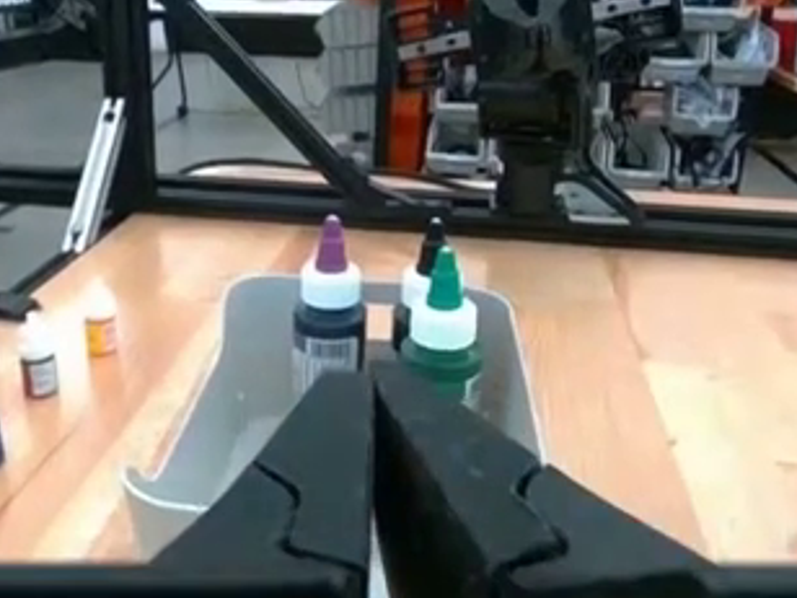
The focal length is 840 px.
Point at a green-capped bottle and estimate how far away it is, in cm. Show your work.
Position in the image: (441, 350)
Endpoints: (409, 318), (478, 329)
Size in the image = √((478 − 409)² + (329 − 318)²) = 70 px
Real size ≈ 2.8 cm
Distance from the camera = focal length × real size ÷ size in the image = 840 × 2.8 ÷ 70 = 33.6 cm
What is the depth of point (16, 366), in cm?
50.6
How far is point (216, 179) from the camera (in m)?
0.825
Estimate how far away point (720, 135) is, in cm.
208.3
